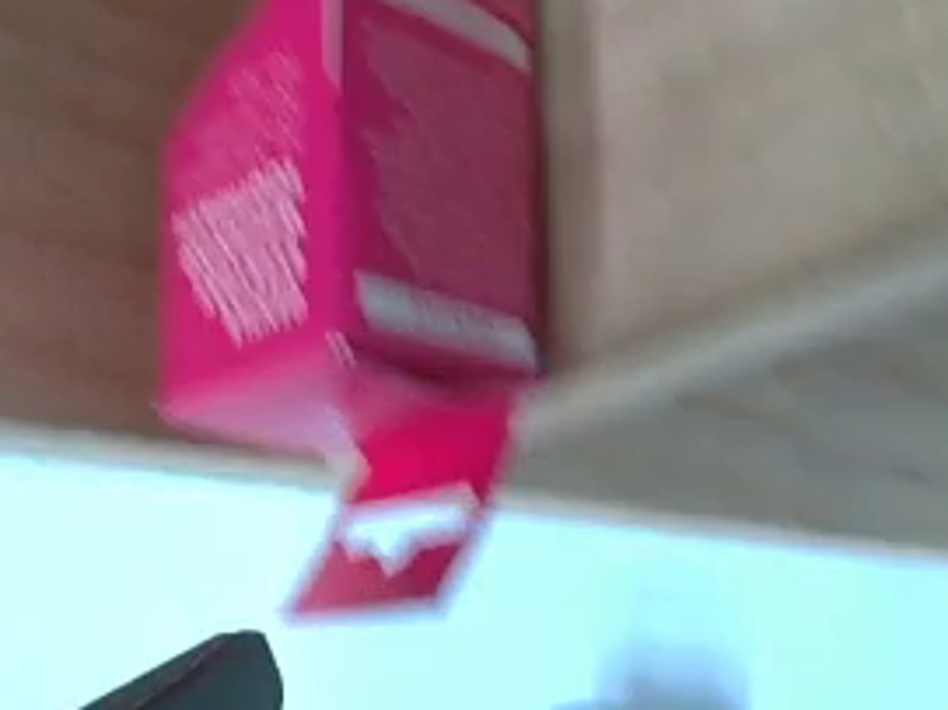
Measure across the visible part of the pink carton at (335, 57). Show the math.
True size ≈ 3.8 cm
Edges: (218, 57), (533, 57)
Apparent size = 533 - 218 = 315 px
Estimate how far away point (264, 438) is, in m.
0.171
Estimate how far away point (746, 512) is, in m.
0.273
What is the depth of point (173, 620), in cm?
62.8
